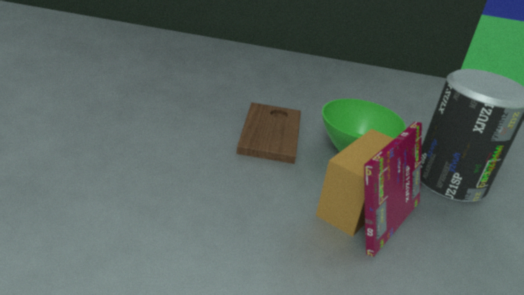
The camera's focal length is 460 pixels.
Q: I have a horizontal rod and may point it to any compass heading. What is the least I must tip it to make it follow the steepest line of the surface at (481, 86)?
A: 0°
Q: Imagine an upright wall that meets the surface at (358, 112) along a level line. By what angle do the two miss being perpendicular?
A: 62°
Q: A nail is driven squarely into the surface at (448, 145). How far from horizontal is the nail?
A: 0°
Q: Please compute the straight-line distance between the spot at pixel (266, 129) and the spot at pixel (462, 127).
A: 194 millimeters
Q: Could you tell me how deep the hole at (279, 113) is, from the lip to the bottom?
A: 5 millimeters
